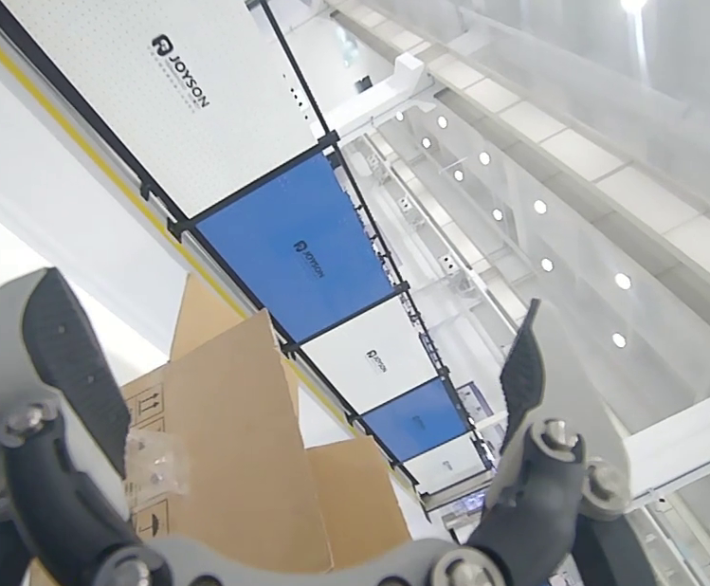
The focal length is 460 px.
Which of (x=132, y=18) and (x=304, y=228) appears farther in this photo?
(x=304, y=228)

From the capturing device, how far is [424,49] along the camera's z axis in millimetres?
11221

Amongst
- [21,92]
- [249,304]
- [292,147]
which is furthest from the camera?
[249,304]

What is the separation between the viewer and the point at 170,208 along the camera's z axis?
262.1 centimetres

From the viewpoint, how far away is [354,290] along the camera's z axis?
3.562m

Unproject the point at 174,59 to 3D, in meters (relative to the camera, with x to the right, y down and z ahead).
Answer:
(-0.895, -1.176, 2.123)

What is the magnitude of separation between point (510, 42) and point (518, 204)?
3.511 m

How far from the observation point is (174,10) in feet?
6.528

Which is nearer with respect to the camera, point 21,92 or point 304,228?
point 21,92

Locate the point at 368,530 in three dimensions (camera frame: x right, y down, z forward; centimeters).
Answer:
(1.8, 32.5, 62.6)

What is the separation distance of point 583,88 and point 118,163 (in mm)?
9344

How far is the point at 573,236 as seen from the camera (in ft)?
32.938

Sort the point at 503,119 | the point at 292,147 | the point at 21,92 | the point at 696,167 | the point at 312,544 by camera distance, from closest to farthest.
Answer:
the point at 312,544, the point at 21,92, the point at 292,147, the point at 696,167, the point at 503,119

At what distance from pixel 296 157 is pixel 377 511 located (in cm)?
237.2

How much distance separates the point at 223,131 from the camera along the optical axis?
96.21 inches

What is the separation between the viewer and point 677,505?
938.5 cm

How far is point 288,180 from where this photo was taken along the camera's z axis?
277.8cm

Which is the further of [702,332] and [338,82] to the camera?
[338,82]

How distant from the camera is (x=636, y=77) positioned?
8023 mm

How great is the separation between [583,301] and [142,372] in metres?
11.284

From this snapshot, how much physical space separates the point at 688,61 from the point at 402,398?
684.5cm

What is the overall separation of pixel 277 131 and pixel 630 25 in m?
7.683

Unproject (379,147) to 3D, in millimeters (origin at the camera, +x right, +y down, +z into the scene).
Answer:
(646, -3771, 11768)
